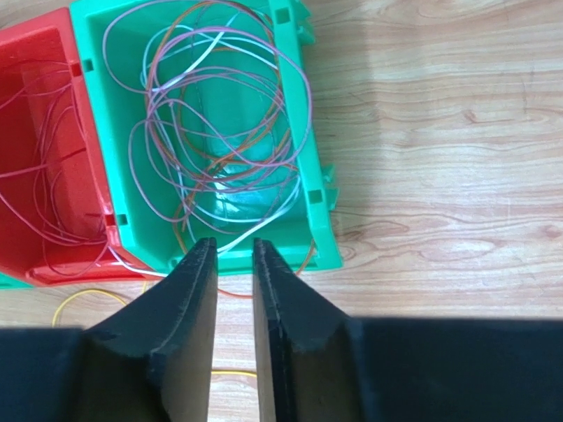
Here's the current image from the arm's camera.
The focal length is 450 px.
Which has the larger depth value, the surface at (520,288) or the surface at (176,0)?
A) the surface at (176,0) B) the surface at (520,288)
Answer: B) the surface at (520,288)
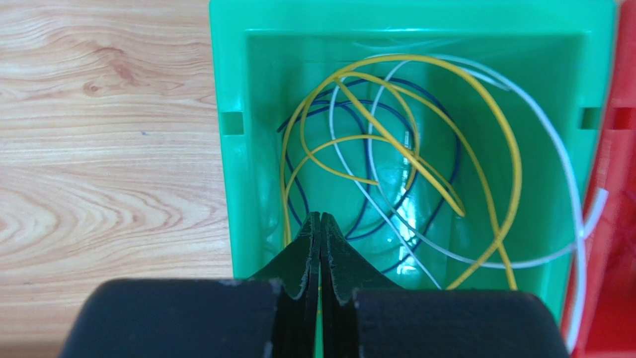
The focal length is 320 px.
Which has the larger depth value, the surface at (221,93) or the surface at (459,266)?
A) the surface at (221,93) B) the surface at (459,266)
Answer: B) the surface at (459,266)
